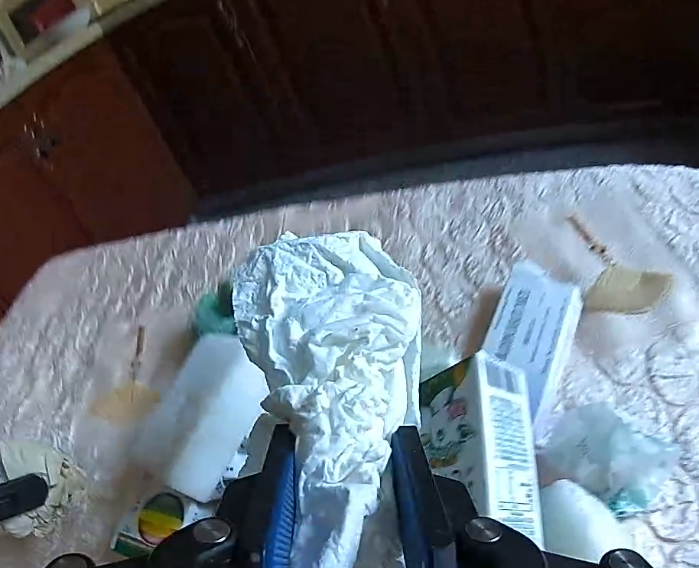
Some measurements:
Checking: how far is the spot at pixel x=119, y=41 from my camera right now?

1.131 m

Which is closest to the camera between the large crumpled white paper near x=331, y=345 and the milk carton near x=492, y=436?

the large crumpled white paper

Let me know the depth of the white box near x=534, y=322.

0.267 m

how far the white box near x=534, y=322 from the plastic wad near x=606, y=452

0.097 m

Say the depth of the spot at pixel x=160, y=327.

0.402 m

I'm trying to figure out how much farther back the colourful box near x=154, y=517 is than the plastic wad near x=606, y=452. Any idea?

0.047 m

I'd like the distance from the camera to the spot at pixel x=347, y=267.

0.140 m

